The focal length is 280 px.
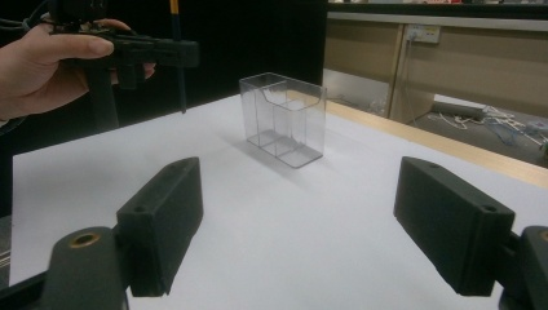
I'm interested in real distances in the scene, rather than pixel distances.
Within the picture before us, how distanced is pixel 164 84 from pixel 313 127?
764mm

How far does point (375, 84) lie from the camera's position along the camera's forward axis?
2.428 m

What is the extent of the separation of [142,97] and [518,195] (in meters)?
0.989

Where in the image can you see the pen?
[180,83]

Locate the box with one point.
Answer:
(282, 119)

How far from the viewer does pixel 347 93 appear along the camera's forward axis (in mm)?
2657

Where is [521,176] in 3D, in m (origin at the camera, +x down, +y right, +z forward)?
(0.029, 0.349, 0.391)

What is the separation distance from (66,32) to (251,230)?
0.880 feet

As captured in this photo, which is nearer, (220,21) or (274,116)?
(274,116)

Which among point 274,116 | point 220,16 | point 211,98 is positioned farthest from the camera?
point 211,98

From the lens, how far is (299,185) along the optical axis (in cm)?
36.1

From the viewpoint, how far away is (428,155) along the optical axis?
40.8 cm

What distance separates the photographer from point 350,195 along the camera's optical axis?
1.112 ft

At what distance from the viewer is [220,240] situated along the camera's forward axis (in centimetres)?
28.7

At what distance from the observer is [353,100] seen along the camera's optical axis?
2.611m

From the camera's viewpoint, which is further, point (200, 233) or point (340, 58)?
point (340, 58)

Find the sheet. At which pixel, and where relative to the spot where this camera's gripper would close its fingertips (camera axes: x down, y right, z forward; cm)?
[291,218], offset (6.1, 1.1, 19.8)

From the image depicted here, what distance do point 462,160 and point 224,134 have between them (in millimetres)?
369

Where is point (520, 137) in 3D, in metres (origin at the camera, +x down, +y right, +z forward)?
(-0.121, 1.628, 1.831)

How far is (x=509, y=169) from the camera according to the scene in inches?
15.89
